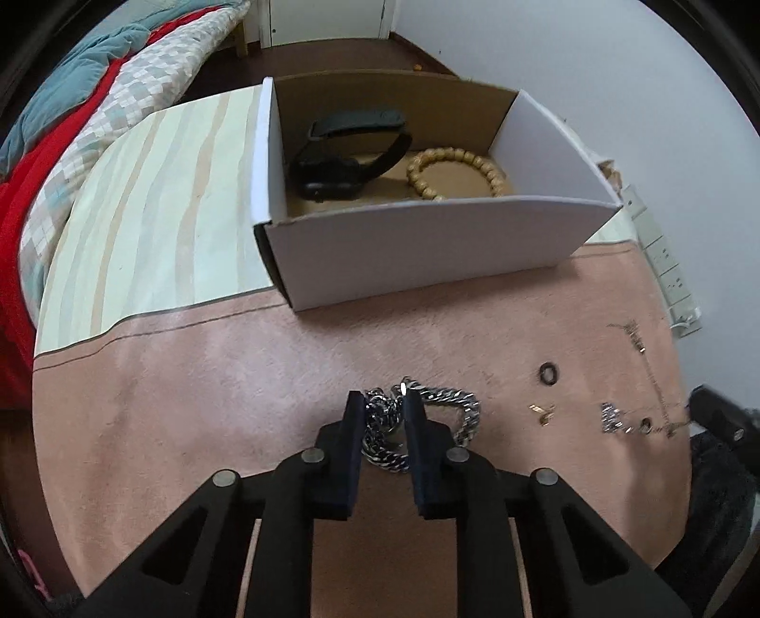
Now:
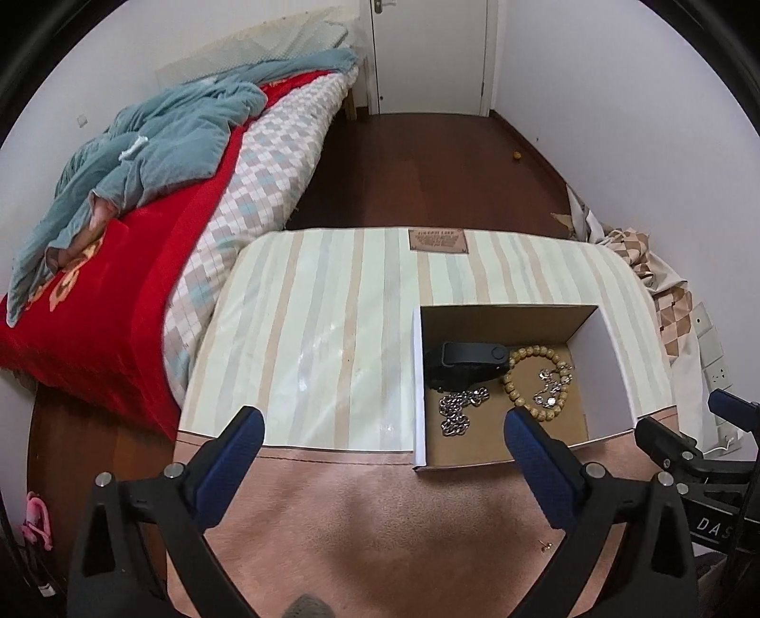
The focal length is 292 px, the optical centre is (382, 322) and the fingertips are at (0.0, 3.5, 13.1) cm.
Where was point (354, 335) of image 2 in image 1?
[207, 171]
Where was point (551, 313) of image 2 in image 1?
[455, 92]
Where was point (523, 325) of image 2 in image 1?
[424, 116]
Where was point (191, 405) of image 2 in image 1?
[42, 317]
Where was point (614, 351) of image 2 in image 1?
[554, 124]
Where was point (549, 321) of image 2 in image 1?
[459, 109]
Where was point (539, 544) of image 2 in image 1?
[534, 412]
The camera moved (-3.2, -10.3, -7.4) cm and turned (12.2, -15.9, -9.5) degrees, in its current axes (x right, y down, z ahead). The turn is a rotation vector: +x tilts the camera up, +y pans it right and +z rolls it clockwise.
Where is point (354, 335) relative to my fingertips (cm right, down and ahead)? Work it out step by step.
In image 1: (207, 171)
Lens distortion: too large to triangulate
Depth ≈ 29.4 cm
Right of the camera = (x - centre x) × depth / focal length = (354 - 382) × 29.4 / 292 = -2.8 cm
Down from the camera = (y - centre y) × depth / focal length = (335 - 322) × 29.4 / 292 = 1.3 cm
From the fingertips = (right, down, depth) - fingertips = (-2.8, 1.3, 29.4) - (0.0, 3.5, 13.1) = (-2.8, -2.2, 16.3) cm
If I closed now, would that point be between the fingertips? no
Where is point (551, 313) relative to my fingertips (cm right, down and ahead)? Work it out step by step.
In image 1: (455, 92)
Lens distortion: too large to triangulate
Depth ≈ 22.8 cm
Right of the camera ≈ 15.0 cm
Down from the camera ≈ -0.8 cm
From the fingertips = (right, down, depth) - fingertips = (15.0, -0.8, 22.8) - (0.0, 3.5, 13.1) = (15.0, -4.3, 9.7) cm
If I closed now, would that point be between the fingertips? no
